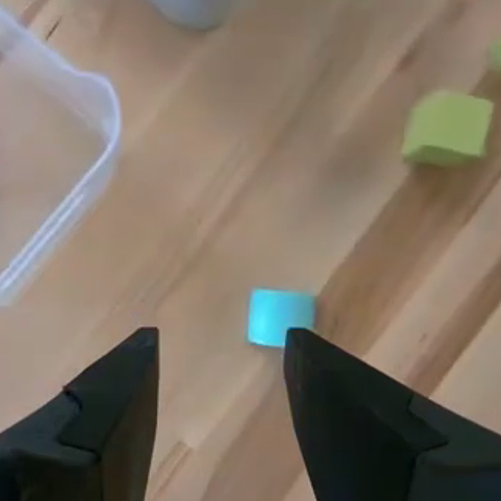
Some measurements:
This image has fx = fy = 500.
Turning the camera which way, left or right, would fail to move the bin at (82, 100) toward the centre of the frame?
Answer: right
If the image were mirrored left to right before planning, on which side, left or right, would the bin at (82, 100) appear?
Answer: right
